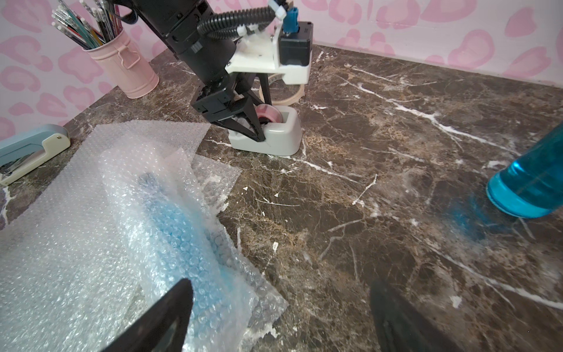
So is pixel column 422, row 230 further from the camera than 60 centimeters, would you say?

No.

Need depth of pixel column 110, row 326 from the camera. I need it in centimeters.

About 23.9 centimeters.

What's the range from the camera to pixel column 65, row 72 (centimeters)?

About 52.3 centimeters.

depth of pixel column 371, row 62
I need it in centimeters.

About 39.4 centimeters.

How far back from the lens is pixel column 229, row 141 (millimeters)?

About 360 millimeters.

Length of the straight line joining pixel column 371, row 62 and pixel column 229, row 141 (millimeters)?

About 318 millimeters.

